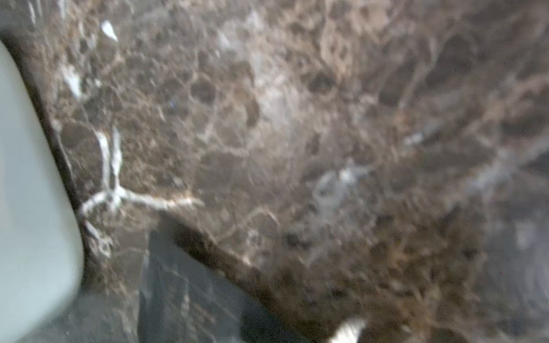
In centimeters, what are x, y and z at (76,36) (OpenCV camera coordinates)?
(-8.0, -5.1, 12.7)

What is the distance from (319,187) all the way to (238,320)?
0.185ft

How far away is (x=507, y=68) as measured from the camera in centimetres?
6.5

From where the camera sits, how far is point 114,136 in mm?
127

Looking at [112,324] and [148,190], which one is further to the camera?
[112,324]

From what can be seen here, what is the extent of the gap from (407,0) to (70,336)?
22.1 cm

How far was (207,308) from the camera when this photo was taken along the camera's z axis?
114mm

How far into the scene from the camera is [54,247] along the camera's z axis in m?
0.13

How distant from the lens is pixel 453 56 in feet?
0.23

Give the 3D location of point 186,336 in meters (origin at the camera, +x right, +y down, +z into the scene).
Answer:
(-0.036, 0.064, 0.122)

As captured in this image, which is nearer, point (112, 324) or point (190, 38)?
point (190, 38)

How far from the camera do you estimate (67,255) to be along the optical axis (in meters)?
0.14

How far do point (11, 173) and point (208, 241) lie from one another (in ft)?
0.27

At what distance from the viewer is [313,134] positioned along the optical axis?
88mm

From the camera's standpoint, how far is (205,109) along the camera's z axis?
104 millimetres

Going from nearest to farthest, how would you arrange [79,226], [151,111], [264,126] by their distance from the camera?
[264,126] → [151,111] → [79,226]

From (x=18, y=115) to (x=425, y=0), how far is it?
0.520ft

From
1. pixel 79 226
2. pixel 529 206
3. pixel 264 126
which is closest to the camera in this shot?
pixel 529 206

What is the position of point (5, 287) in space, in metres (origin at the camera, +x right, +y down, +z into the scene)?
(-0.099, 0.040, 0.112)

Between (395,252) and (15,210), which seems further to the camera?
(15,210)

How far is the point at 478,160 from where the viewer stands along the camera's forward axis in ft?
0.23

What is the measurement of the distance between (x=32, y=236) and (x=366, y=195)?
130mm

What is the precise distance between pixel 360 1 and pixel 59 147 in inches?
5.65
